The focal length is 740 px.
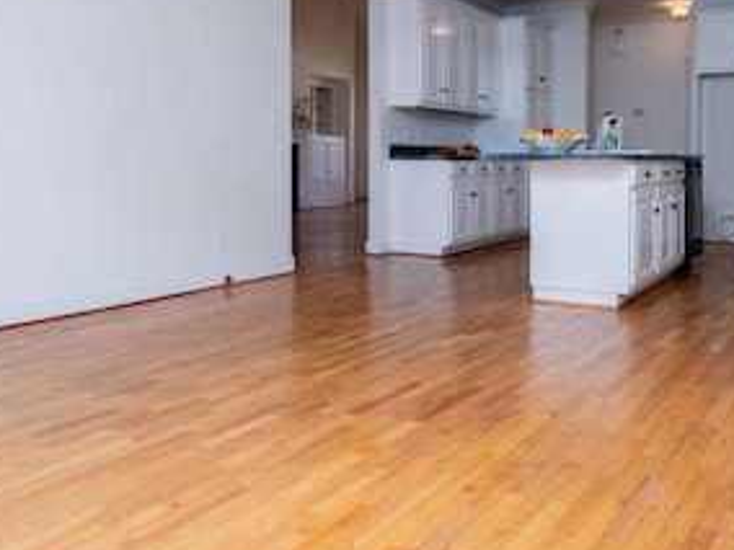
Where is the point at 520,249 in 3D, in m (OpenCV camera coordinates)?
(1.57, -0.28, 7.42)

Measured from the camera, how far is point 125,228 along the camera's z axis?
15.6 ft

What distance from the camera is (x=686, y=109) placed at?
27.6 feet

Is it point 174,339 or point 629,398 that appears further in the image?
point 174,339

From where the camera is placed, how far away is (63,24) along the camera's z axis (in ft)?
14.0

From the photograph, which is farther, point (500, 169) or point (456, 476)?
point (500, 169)

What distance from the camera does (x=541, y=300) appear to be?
15.2 feet

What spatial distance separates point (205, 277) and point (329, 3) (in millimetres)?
7856

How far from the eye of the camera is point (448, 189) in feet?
21.8

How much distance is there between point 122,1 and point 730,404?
3995 mm

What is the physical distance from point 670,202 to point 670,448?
3342 millimetres

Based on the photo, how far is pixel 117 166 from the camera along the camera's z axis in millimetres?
4652

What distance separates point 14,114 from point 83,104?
42 centimetres

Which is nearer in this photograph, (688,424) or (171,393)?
(688,424)

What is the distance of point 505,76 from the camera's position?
8.13 meters

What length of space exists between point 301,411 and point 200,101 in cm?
304

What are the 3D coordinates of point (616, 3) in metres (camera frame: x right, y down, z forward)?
(2.97, -3.23, 8.30)

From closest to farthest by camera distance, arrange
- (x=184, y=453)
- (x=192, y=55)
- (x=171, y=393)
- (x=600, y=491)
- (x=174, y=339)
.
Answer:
(x=600, y=491) → (x=184, y=453) → (x=171, y=393) → (x=174, y=339) → (x=192, y=55)

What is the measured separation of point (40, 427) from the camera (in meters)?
2.68

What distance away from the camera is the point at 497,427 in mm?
2532

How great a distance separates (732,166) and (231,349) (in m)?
6.30

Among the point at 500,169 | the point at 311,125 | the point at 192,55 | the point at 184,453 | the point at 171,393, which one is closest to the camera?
the point at 184,453

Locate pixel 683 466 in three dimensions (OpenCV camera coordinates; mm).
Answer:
(924, 547, 2163)
